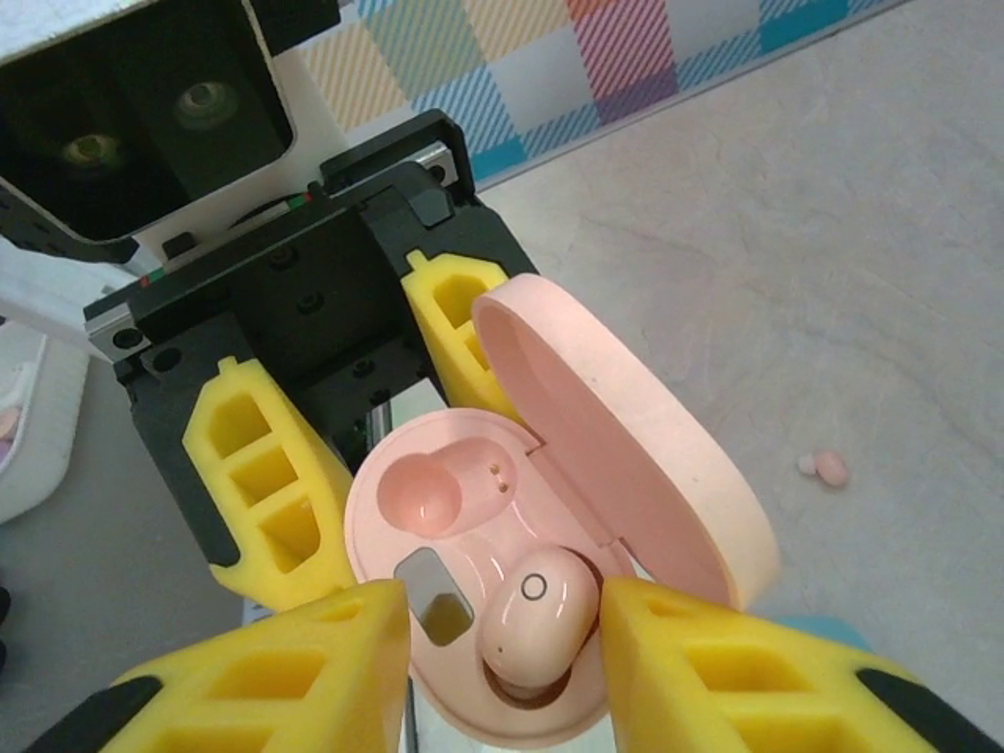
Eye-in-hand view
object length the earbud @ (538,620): 2.1 centimeters
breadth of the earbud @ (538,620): 1.5 centimeters
